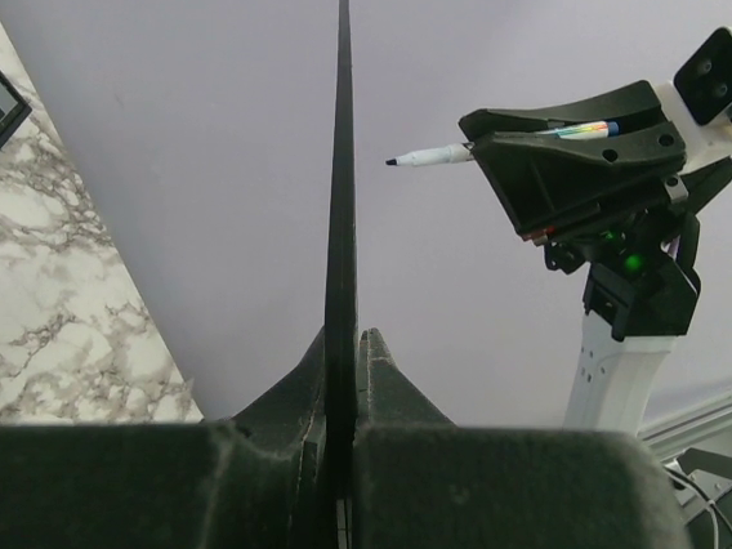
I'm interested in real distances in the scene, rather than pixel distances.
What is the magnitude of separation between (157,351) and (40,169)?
26.4 centimetres

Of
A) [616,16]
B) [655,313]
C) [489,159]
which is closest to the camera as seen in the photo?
[489,159]

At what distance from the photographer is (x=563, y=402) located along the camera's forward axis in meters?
0.771

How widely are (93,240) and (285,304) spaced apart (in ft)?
0.866

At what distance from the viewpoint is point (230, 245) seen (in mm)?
727

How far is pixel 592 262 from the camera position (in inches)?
15.90

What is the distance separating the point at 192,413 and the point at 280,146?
0.393 metres

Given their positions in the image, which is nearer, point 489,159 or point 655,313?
point 489,159

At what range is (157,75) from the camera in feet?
2.267

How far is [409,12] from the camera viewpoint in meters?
0.675

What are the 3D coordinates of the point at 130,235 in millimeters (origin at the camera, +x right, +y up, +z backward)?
(-334, 56, -718)

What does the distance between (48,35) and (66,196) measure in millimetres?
243

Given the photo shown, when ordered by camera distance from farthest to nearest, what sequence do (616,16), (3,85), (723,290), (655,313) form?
(723,290) → (616,16) → (3,85) → (655,313)

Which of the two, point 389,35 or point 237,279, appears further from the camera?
point 237,279

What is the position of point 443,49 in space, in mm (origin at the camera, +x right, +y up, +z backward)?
(106, 306, -682)

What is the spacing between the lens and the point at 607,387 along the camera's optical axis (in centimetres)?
42.4

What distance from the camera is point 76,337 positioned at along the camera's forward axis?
1.747 ft

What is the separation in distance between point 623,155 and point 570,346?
544 millimetres

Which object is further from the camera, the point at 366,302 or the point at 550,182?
the point at 366,302

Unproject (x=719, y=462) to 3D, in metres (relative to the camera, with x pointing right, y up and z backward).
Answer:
(0.541, -0.287, -0.755)

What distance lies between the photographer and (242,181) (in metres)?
0.714

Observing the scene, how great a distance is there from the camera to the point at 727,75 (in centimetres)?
27.3

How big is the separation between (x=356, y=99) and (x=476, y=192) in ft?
0.693
